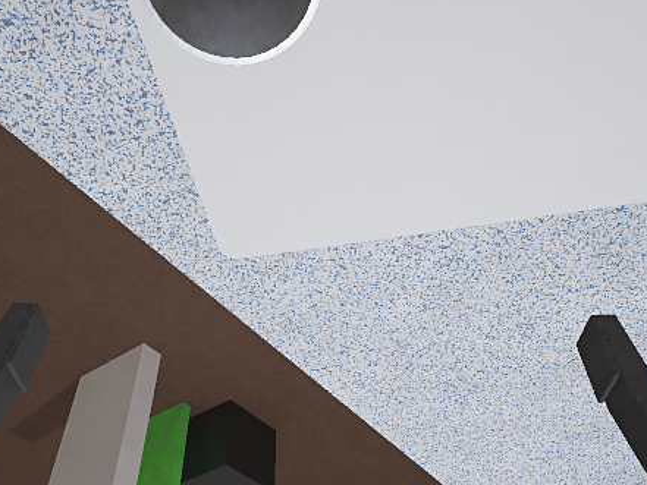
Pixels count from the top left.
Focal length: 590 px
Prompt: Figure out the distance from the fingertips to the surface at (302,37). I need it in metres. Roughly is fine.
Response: 0.29 metres

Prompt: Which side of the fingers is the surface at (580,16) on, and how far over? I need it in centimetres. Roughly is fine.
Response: right 16 centimetres

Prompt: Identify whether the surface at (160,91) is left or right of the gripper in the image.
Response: left

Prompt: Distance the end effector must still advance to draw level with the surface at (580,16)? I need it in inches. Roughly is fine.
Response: 12 inches

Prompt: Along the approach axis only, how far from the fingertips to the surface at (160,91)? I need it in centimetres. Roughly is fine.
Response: 28 centimetres

